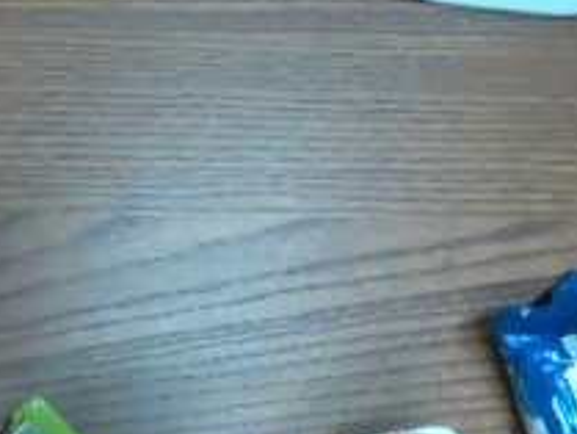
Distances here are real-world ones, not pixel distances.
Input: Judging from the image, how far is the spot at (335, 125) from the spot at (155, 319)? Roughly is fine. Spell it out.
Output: Twelve centimetres
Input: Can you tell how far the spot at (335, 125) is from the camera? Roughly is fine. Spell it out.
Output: Forty-two centimetres
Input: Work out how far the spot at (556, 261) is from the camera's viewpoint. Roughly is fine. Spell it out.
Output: Forty-four centimetres
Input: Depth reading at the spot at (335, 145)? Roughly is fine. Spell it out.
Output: Forty-two centimetres
